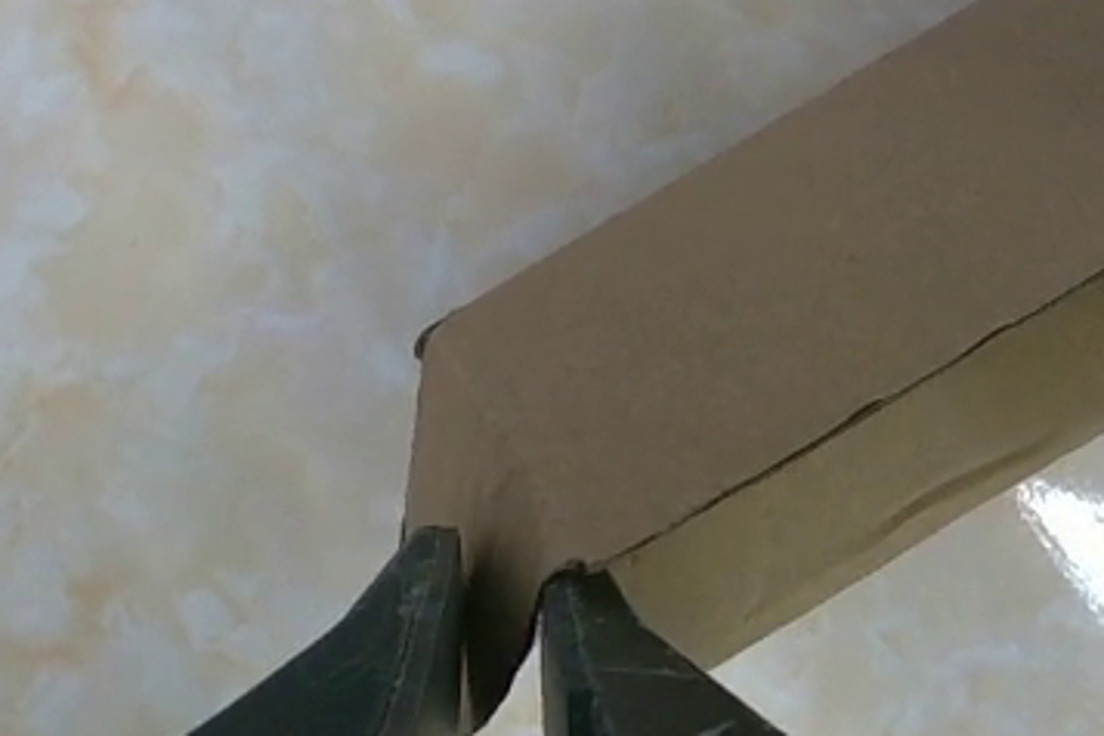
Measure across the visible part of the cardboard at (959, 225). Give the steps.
Physical size ≈ 5.9 cm
Edge pixels: (866, 68), (1086, 437)
Size in the image = √((1086 − 866)² + (437 − 68)²) = 430 px
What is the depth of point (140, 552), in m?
0.348
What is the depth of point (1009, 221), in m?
0.147
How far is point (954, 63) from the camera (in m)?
0.168
